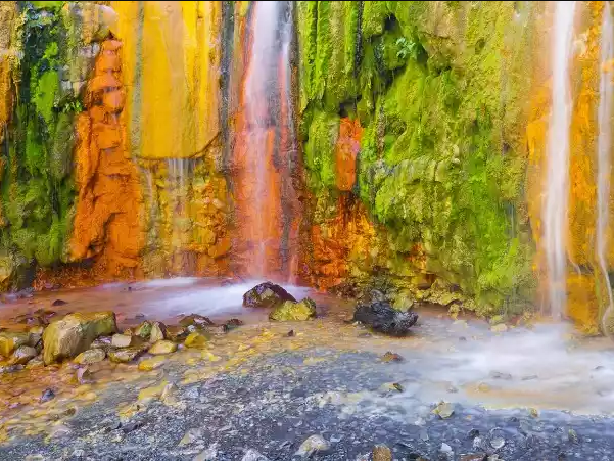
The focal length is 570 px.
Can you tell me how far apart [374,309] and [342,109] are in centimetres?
424

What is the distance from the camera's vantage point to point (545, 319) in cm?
689

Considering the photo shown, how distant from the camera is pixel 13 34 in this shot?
37.7ft

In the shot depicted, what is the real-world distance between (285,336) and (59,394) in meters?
2.59

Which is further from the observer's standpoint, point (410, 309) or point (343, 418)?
point (410, 309)

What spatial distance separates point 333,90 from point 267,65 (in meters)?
2.29

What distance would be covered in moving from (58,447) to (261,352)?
2485 millimetres

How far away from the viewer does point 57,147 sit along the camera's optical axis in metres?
11.8

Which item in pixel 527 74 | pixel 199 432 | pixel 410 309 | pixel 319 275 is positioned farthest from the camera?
pixel 319 275

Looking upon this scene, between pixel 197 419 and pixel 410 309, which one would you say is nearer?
pixel 197 419

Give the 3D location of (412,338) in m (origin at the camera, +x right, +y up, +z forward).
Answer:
(1.30, -1.34, 7.00)

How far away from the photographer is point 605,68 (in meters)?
5.72

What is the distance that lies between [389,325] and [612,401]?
308 cm

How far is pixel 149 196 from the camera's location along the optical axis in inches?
497

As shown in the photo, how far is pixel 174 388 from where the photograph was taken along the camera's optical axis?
5.62m

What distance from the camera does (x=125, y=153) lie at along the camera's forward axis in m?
12.5

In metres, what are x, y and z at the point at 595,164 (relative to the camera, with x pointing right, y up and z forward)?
(3.14, 0.73, 5.98)

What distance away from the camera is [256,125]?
12049 millimetres

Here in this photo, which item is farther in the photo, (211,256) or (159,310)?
(211,256)

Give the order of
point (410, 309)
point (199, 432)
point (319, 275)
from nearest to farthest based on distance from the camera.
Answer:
1. point (199, 432)
2. point (410, 309)
3. point (319, 275)

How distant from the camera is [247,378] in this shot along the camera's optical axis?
5.79 m

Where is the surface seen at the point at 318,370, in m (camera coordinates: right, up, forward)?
(0.12, -1.43, 5.89)

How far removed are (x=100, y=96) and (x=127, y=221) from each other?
2590 millimetres
